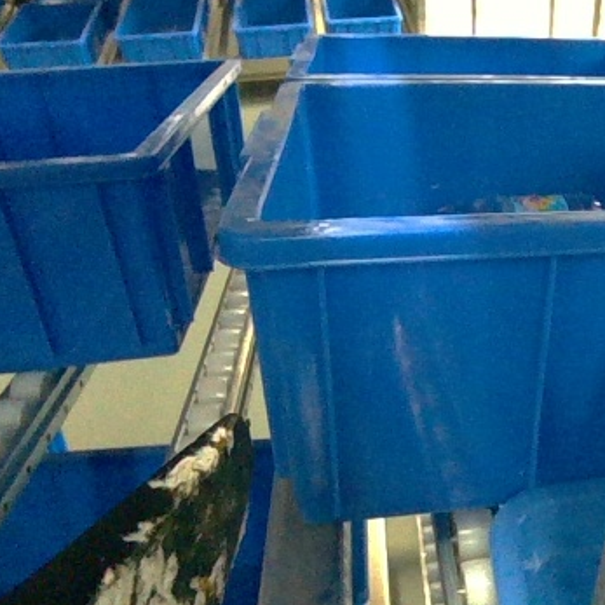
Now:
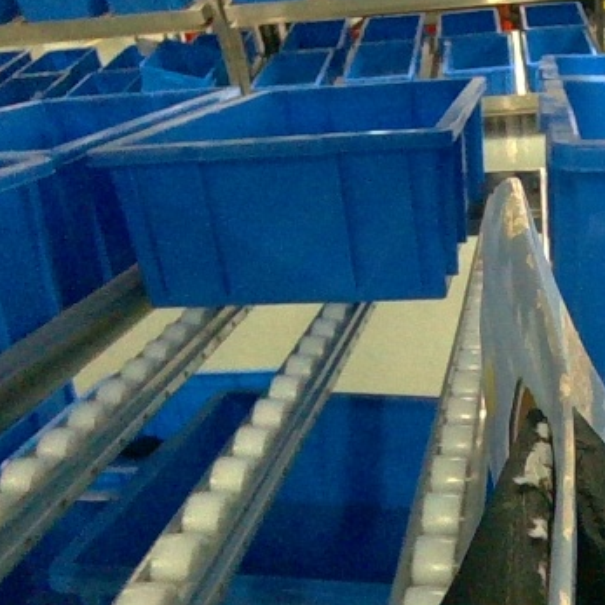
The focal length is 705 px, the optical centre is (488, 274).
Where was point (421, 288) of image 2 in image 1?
[142, 346]
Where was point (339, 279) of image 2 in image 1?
[29, 344]
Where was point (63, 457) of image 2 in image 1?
out of view
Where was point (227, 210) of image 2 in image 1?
out of view
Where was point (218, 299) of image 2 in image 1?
out of view
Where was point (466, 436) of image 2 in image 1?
hidden
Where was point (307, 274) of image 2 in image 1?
out of view
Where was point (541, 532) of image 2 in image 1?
on the gripper
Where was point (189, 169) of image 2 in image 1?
out of view
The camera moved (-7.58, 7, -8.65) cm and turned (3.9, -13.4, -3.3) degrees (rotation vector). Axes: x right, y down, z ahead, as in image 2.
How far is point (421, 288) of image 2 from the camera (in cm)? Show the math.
In image 1: (142, 346)
Lens distortion: small
With the camera's turn undone = (142, 346) rotated by (-3.9, 13.4, 3.3) degrees = (322, 373)
Shift in x = 322 - 421 = -99 px
Pixels from centre = 322 - 488 = -166 px
Depth = (focal length × move right - pixels from centre × move ahead) / shift = (705 × (-7.58) - (-166) × (-8.65)) / (-99) = (-5343.9 - 1435.9) / (-99) = -6779.8 / (-99) = 68.5 cm
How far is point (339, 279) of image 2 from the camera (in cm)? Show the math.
In image 1: (29, 344)
Lens distortion: small
With the camera's turn undone = (29, 344) rotated by (-3.9, 13.4, 3.3) degrees = (230, 363)
Shift in x = 230 - 339 = -109 px
Pixels from centre = 230 - 488 = -258 px
Depth = (focal length × move right - pixels from centre × move ahead) / shift = (705 × (-7.58) - (-258) × (-8.65)) / (-109) = (-5343.9 - 2231.7) / (-109) = -7575.6 / (-109) = 69.5 cm
